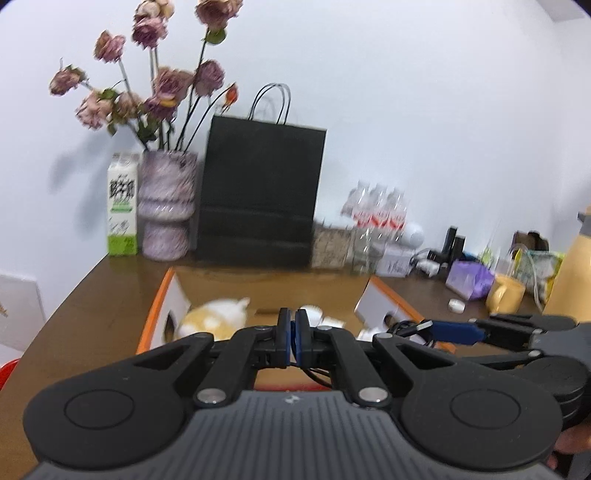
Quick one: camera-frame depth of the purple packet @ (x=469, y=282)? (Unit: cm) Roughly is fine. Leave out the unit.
61
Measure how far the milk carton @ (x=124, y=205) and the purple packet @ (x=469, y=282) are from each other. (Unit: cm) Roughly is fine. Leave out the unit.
87
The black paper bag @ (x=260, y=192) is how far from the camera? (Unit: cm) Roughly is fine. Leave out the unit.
60
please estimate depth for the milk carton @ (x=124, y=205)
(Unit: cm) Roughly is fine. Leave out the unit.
54
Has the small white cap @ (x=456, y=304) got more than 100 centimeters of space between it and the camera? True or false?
False
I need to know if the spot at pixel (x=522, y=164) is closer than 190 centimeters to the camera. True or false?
True
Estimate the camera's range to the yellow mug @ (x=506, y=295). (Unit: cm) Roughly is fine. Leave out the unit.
51
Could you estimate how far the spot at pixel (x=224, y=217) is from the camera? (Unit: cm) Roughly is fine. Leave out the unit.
59
